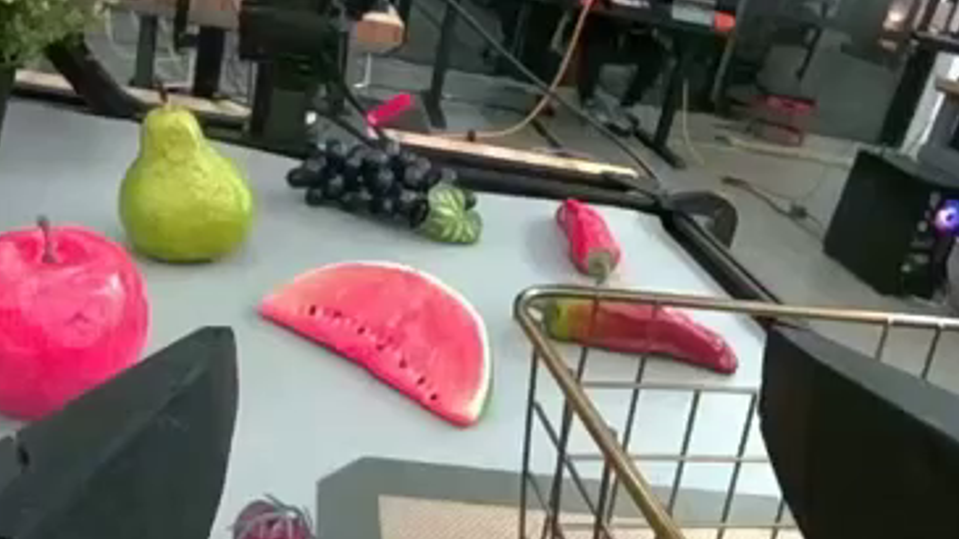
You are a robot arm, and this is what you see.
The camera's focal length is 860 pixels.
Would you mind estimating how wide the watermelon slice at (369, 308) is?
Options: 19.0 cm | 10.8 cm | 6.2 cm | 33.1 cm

6.2 cm

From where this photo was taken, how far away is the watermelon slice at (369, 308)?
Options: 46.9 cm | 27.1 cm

46.9 cm

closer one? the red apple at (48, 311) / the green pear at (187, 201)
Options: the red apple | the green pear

the red apple

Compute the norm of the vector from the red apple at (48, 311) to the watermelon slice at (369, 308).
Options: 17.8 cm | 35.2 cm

17.8 cm

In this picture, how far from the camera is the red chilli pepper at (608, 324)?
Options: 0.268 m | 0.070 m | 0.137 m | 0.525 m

0.525 m

